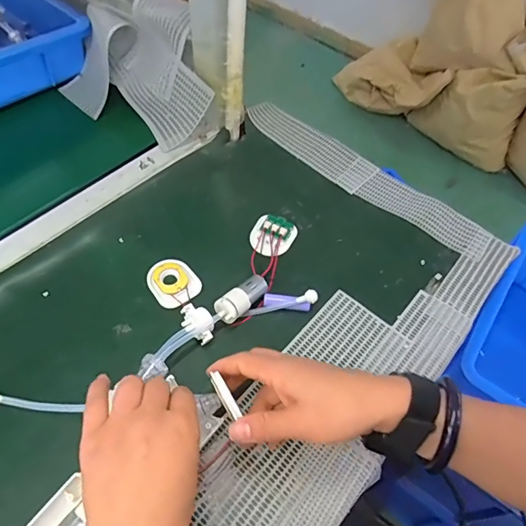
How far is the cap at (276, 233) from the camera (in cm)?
52.3
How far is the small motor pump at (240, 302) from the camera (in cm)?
45.6
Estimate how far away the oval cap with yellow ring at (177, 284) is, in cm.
47.7
